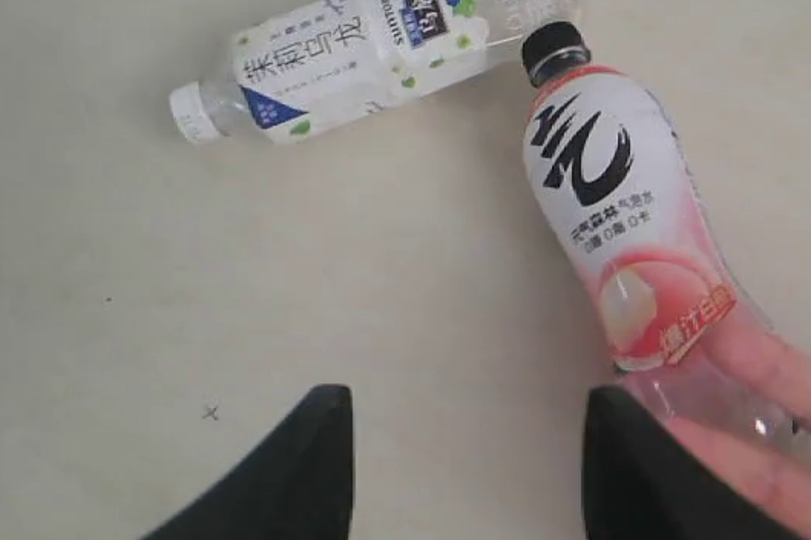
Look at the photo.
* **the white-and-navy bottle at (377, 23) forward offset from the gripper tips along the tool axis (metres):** 0.273
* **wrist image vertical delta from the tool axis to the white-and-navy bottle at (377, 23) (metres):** up by 0.040
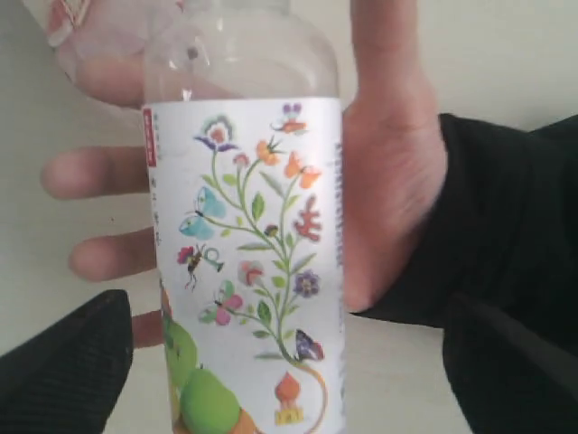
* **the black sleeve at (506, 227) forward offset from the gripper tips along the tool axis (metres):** 0.045
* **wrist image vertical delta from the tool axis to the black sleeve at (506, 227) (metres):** up by 0.008
